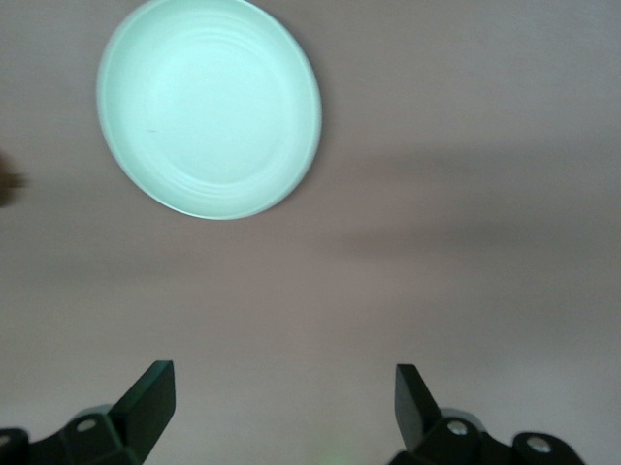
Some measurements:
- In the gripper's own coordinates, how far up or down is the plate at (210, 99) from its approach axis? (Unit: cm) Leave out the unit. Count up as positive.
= 17.6
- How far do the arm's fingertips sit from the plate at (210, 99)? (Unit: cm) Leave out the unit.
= 32.9
